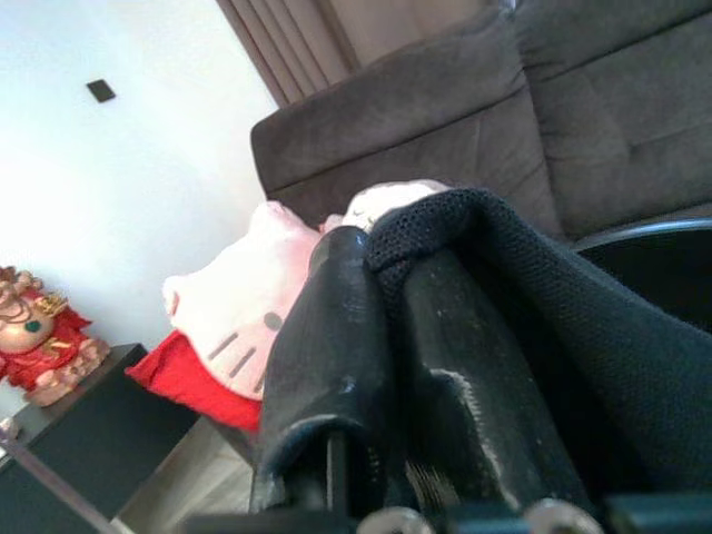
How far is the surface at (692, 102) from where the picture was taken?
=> Close to 71.9 centimeters.
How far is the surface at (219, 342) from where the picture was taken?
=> Close to 82.5 centimeters.
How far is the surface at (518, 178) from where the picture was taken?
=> Close to 89.5 centimeters.
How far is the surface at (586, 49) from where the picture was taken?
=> Close to 81.0 centimeters.
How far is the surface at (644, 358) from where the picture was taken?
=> Close to 6.6 centimeters.
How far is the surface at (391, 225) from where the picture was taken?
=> Close to 7.1 centimeters.
